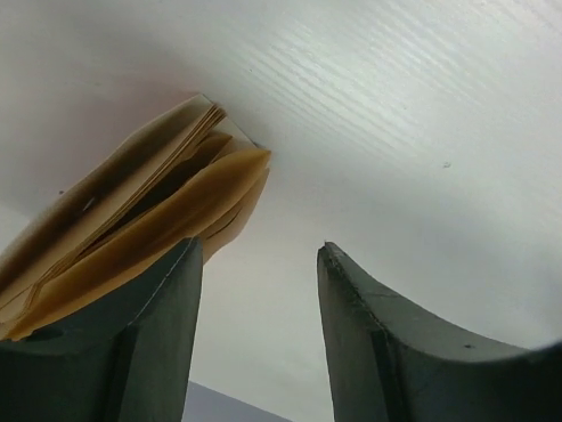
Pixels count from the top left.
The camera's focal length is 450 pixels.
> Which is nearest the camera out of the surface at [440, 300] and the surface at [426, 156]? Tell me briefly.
Going with the surface at [426, 156].
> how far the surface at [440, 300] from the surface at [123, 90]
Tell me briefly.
Straight line: 23.1cm.
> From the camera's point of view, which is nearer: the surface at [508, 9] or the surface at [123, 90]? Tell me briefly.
The surface at [508, 9], by the look of it.
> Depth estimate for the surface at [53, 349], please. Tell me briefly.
Its depth is about 6.1cm.
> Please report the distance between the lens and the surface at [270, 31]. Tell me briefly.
19.1cm.
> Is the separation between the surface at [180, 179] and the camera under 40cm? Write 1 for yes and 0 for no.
1
